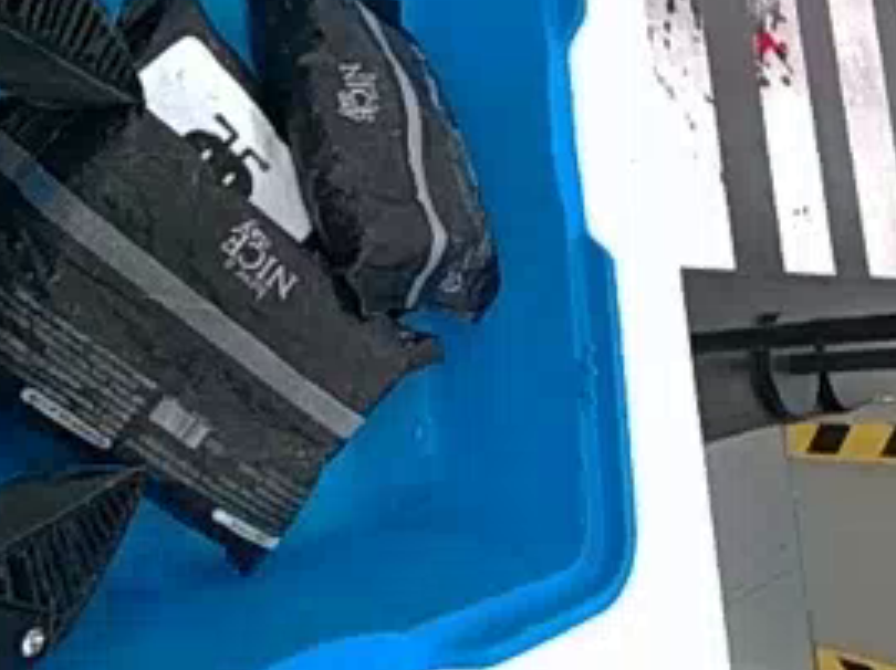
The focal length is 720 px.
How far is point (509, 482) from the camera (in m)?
0.26
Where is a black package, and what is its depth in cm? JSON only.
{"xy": [356, 107], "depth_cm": 21.8}
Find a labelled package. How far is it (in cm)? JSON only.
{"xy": [97, 290], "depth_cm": 17.4}
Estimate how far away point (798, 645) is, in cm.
202.0
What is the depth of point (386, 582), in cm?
21.1
